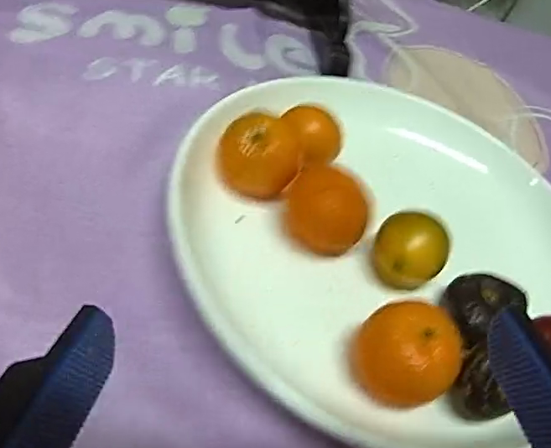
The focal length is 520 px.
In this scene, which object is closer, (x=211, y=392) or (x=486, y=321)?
(x=211, y=392)

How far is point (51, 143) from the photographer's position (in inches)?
10.12

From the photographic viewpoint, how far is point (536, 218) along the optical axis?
12.24 inches

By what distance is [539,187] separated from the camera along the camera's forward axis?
0.316 metres

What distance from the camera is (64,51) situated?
30.8 centimetres

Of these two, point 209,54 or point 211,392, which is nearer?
point 211,392

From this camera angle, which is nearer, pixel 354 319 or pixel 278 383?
pixel 278 383

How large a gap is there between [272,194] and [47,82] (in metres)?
0.155

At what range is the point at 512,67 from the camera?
0.478m

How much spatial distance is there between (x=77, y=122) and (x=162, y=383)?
0.155 metres

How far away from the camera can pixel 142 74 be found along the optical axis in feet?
1.004

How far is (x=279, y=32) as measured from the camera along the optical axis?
405 mm

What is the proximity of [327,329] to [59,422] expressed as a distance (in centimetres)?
15.6

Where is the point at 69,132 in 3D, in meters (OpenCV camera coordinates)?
(-0.114, -0.048, 0.266)

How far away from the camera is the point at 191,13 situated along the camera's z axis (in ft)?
1.260

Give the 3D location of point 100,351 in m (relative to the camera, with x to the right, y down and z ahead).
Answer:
(-0.039, 0.029, 0.109)

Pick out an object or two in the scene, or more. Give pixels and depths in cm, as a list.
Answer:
- yellow-green fruit (411, 250): 23.6 cm
- white plate (510, 173): 32.8 cm

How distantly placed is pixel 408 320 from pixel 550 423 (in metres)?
0.113
